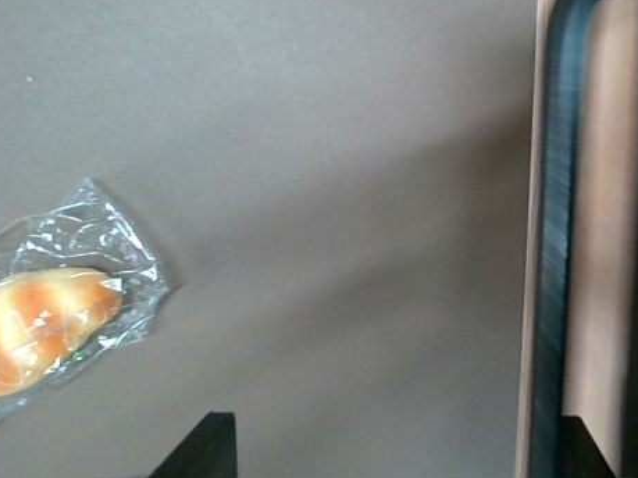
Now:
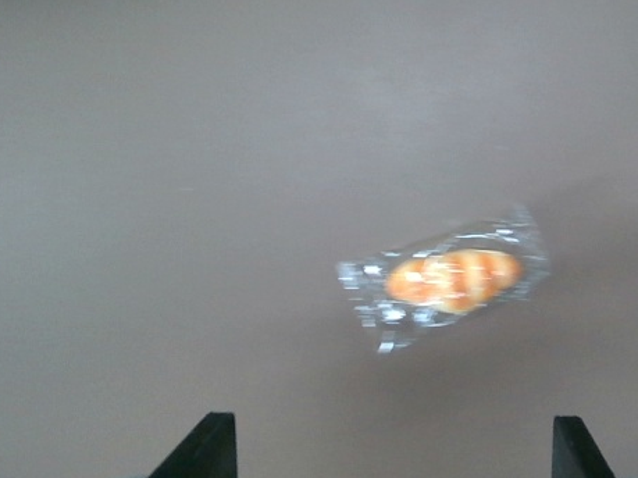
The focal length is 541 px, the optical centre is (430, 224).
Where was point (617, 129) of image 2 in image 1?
[236, 17]
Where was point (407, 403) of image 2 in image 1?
out of view
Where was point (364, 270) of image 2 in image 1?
out of view
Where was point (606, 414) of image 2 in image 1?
[327, 468]
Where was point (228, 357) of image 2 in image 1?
out of view
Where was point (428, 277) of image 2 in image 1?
out of view
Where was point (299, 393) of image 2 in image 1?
out of view
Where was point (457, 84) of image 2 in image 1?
out of view
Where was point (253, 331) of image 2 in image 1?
out of view
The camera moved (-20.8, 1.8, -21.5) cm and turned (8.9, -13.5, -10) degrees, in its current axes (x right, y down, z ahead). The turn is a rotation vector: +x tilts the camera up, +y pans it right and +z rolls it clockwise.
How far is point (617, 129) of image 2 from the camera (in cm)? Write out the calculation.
Match in image 1: (236, 17)
Lens distortion: small
With the camera's turn undone = (236, 17) rotated by (-8.9, 13.5, 10) degrees = (404, 99)
Parallax in x = 404 - 617 = -213 px
Pixels from centre = 404 - 430 = -26 px
Depth = (focal length * move right - pixels from centre * move ahead) / parallax = (541 * (-20.8) - (-26) * (-21.5)) / (-213) = (-11252.8 - 559) / (-213) = -11811.8 / (-213) = 55.5 cm
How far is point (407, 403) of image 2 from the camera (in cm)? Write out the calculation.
Match in image 1: out of view, so can't triangulate
Depth by eye: about 57.1 cm
